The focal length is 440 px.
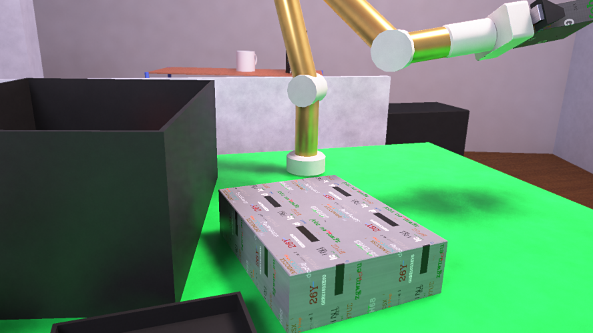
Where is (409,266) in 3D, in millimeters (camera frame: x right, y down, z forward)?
(105, 94, 413)

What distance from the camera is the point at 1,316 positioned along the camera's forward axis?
0.387 metres

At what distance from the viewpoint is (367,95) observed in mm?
1242

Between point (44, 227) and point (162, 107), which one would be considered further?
point (162, 107)

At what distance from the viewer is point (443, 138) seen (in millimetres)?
1653

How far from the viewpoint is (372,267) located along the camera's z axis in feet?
1.292

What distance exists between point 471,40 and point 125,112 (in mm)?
543

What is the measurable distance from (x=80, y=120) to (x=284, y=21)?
377 millimetres

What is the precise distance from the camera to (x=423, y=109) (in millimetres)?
1652

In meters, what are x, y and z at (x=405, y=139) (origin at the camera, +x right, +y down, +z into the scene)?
(0.396, -0.100, 1.605)

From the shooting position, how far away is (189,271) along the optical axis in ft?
1.550

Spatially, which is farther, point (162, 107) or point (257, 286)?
point (162, 107)

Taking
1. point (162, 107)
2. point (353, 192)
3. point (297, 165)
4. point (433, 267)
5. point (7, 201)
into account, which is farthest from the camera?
point (297, 165)

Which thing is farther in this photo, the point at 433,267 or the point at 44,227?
the point at 433,267

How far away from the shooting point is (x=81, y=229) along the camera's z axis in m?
0.370

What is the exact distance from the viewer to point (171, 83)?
724mm

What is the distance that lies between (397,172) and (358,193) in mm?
307

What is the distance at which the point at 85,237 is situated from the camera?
1.219 feet

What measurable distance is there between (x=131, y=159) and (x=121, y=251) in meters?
0.084

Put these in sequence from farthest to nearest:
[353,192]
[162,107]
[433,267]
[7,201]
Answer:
[162,107], [353,192], [433,267], [7,201]

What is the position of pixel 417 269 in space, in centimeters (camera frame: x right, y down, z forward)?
(11.5, 9.8, 41.8)

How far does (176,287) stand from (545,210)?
550mm

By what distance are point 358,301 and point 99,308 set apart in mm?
232
